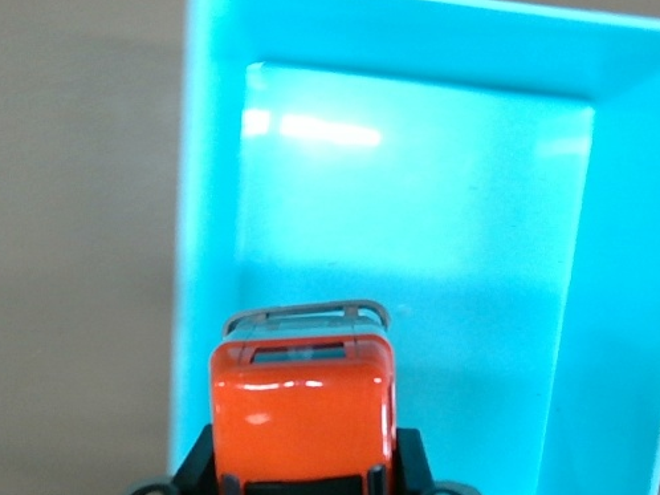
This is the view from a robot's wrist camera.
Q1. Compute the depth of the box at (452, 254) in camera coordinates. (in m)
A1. 0.329

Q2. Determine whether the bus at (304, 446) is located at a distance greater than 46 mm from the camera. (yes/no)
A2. Yes.

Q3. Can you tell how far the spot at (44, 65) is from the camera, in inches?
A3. 12.2

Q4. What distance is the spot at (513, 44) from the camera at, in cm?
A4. 24.7

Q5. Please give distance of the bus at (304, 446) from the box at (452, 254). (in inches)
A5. 9.3

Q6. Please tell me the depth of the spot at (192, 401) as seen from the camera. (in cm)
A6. 25.3

